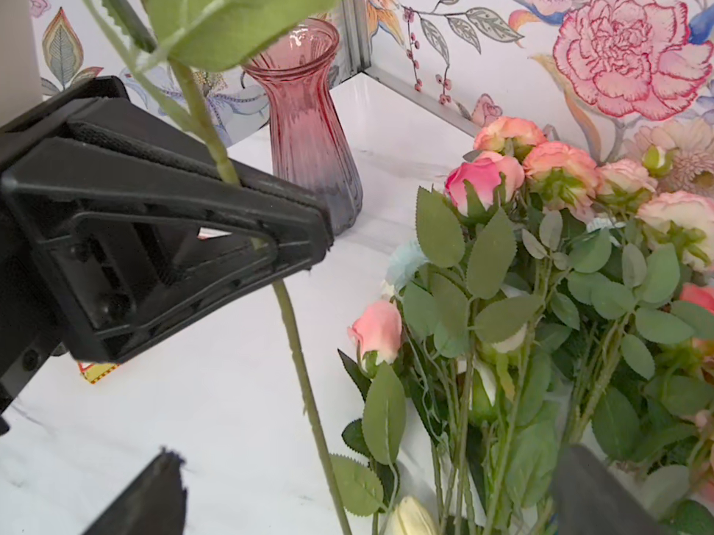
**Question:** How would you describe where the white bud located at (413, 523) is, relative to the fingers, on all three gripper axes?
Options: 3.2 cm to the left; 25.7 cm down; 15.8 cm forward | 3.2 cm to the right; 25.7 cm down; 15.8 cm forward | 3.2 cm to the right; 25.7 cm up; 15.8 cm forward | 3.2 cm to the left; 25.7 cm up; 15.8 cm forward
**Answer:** 3.2 cm to the right; 25.7 cm down; 15.8 cm forward

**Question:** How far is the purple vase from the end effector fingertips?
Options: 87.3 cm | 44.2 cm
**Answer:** 44.2 cm

